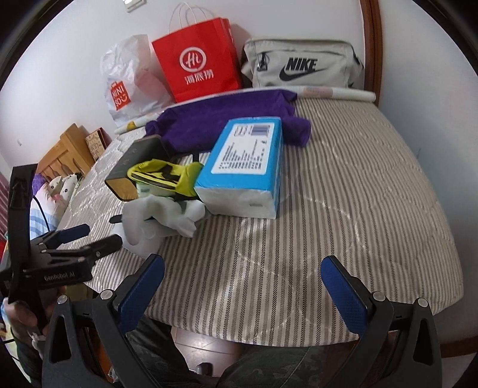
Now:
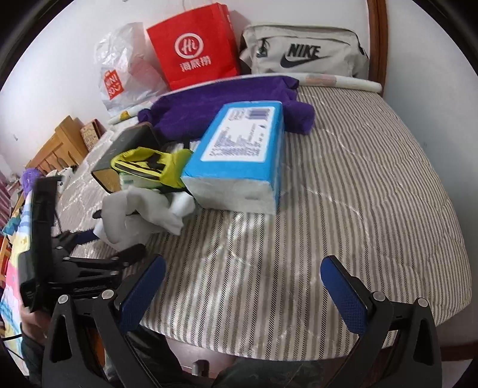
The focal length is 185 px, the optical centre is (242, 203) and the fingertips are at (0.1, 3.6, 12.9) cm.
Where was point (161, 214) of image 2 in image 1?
[176, 219]
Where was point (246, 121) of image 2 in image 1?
[249, 137]
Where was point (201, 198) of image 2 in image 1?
[211, 205]
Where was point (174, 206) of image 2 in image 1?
[188, 212]
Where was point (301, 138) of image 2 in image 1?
[298, 150]
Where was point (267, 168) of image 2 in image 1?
[268, 180]
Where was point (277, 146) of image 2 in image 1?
[276, 160]
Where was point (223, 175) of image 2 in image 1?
[231, 186]
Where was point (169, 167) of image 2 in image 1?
[183, 178]
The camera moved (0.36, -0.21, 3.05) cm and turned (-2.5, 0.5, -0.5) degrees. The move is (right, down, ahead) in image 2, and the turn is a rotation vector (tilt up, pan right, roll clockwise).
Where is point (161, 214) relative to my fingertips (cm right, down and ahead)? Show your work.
In image 1: (176, 219)
Lens distortion: too large to triangulate
Depth ~ 17.0 cm
Right of the camera ~ -8.1 cm
Down from the camera ~ 1.1 cm
From the fingertips = (right, down, depth) - fingertips = (-8.1, 1.1, 17.0) - (0.1, 3.6, 12.9) = (-8.2, -2.5, 4.1) cm
Between the fingers? no
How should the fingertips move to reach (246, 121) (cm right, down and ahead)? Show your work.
In image 1: (249, 137)
Lens distortion: small
Corrected for the turn = (249, 137) rotated by (2.5, -0.5, 0.5) degrees = (248, 128)
Shift in y = 128 - 121 = 7 px, too small to triangulate
Depth ~ 20.5 cm
Right of the camera ~ 0.4 cm
Down from the camera ~ -9.7 cm
From the fingertips = (right, down, depth) - fingertips = (0.4, -9.7, 20.5) - (0.1, 3.6, 12.9) = (0.3, -13.3, 7.6) cm
Between the fingers? no
